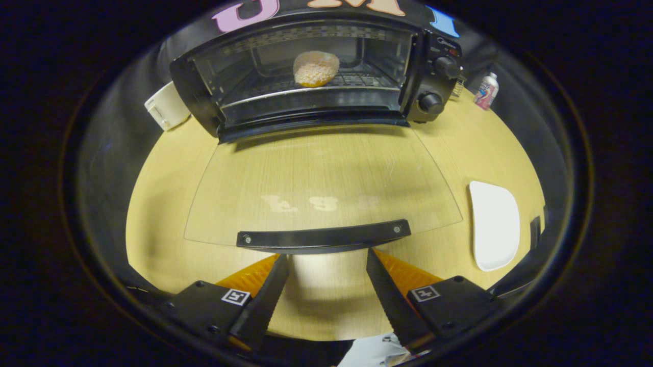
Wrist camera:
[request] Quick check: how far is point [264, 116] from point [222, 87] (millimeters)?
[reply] 93
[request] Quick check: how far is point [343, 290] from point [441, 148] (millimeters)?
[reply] 274
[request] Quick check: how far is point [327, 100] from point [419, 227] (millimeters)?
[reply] 215
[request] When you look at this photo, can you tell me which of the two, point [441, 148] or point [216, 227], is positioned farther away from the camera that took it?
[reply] point [441, 148]
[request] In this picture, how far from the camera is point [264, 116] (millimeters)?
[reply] 195
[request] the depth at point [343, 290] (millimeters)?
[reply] 138
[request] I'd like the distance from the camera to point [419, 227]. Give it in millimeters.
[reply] 171
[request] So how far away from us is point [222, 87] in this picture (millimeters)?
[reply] 155
